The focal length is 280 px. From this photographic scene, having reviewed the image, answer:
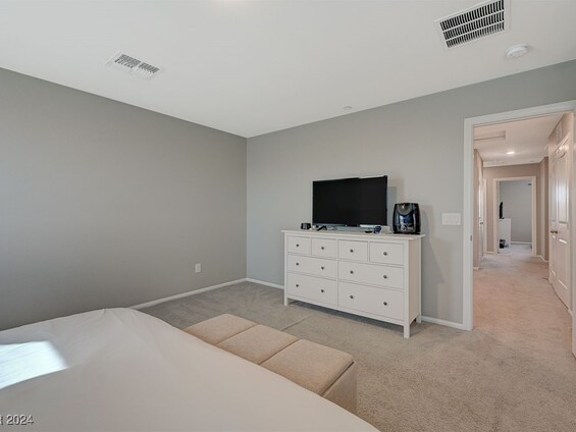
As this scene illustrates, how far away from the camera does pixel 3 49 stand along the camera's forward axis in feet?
7.74

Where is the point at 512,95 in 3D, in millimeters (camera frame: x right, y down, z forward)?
(2153, -1159, 2547)

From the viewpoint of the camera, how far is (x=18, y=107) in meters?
2.76

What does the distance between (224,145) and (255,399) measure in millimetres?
4175

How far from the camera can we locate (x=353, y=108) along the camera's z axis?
348 cm

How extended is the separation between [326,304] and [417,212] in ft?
4.85

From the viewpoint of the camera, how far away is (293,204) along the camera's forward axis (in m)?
4.33

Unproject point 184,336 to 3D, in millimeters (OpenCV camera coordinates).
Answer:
(-509, 595, 1397)

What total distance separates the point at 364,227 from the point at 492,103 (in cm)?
183

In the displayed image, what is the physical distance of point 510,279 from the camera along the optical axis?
15.8ft

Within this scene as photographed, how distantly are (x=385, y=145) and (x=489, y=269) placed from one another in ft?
14.4

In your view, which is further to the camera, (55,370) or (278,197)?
(278,197)

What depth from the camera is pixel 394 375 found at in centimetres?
204

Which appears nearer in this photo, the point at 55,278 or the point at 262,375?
the point at 262,375

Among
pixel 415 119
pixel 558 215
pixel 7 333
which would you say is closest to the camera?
pixel 7 333

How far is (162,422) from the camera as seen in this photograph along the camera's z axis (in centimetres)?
82

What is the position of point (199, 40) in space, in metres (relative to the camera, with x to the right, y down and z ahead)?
(-0.67, -1.35, 2.16)

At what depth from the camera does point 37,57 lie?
2472 millimetres

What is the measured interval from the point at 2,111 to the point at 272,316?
10.8 ft

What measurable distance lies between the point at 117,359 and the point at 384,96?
327 centimetres

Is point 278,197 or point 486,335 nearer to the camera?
point 486,335

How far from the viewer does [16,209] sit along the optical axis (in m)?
2.75

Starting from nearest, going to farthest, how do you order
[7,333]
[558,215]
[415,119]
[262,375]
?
1. [262,375]
2. [7,333]
3. [415,119]
4. [558,215]
